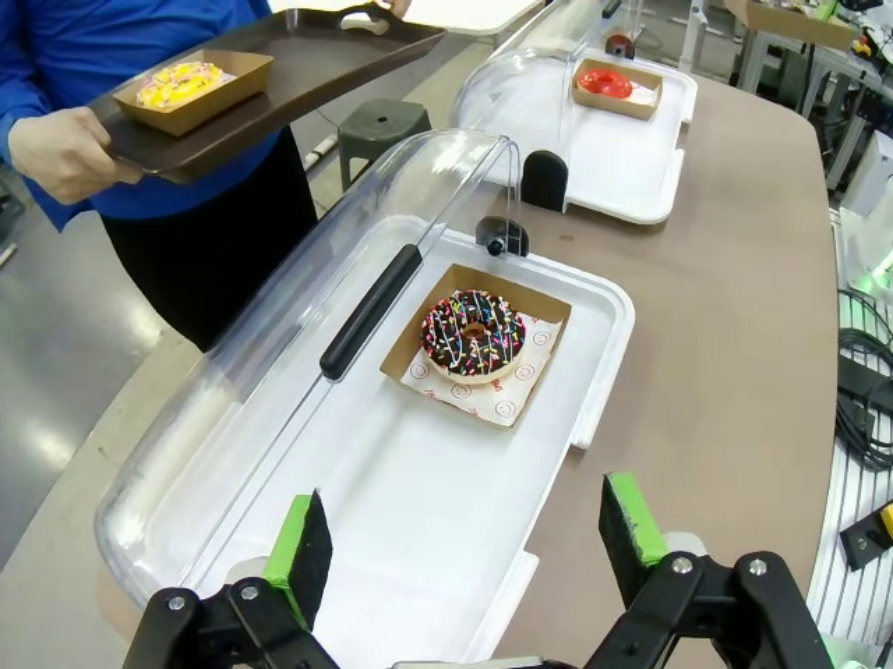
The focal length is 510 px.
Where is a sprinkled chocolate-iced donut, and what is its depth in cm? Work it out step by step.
Position in the image: (472, 333)
Endpoints: (439, 367), (505, 301)
Size in the image = √((505 − 439)² + (367 − 301)²) = 93 px
Real size ≈ 8.8 cm
Distance = focal length × real size ÷ size in the image = 510 × 8.8 ÷ 93 = 48.3 cm
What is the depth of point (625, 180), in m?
0.610
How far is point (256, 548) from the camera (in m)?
0.384
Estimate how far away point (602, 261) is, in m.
0.542
